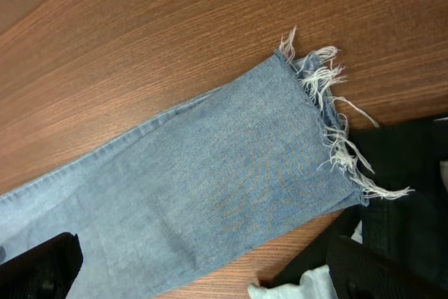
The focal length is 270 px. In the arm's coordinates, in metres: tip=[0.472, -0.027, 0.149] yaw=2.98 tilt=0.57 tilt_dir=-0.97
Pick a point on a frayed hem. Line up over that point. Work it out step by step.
Frayed hem: at (316, 84)
Spot straight below the gripper: (276, 183)
Gap right in the image ≈ 0.032 m
Gap up in the image ≈ 0.084 m
Image right, in the arm's axes = (cos(yaw), sin(yaw)) = (cos(2.98), sin(2.98)) = (-0.987, 0.161)
Image up, in the arm's axes = (-sin(yaw), cos(yaw)) = (-0.161, -0.987)
Move = gap right × image right + gap up × image up = 0.032 × (-0.987, 0.161) + 0.084 × (-0.161, -0.987) = (-0.045, -0.078) m
New position = tip + move = (0.472, -0.027) + (-0.045, -0.078) = (0.427, -0.105) m
Distance to move = √((-0.045)² + (-0.078)²) = 0.090 m
Lined up to begin with (within 0.02 m)? 0.090 ≥ 0.02, so no
